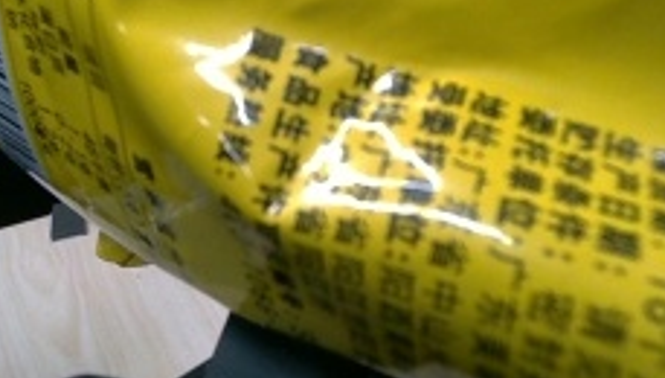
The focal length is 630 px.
The spot at pixel column 196, row 27 is at a depth of 5.9 cm.
The camera sees the spot at pixel column 294, row 21 at a depth of 5.9 cm.
The distance from the camera to the spot at pixel column 178, row 309 is 30.9 cm.
The distance from the camera to the spot at pixel column 468, row 129 is 5.7 cm.
From where the picture was taken, the spot at pixel column 4, row 370 is about 27.7 cm away.
When the spot at pixel column 448, row 1 and the spot at pixel column 88, row 266 are compared by distance to the camera, the closer is the spot at pixel column 448, row 1.
Measured in 3D, the distance from the spot at pixel column 468, row 129 to the spot at pixel column 448, row 1 is 1.2 cm.
